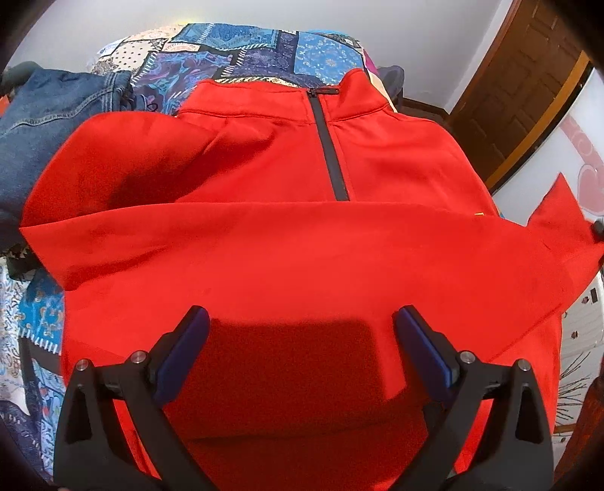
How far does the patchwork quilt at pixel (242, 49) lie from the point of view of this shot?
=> Estimated at 0.353m.
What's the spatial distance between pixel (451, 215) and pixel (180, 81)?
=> I'd say 0.383m.
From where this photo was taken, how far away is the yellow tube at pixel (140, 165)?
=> I can't see the yellow tube here.
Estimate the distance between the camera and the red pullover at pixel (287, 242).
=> It's 0.144m away.
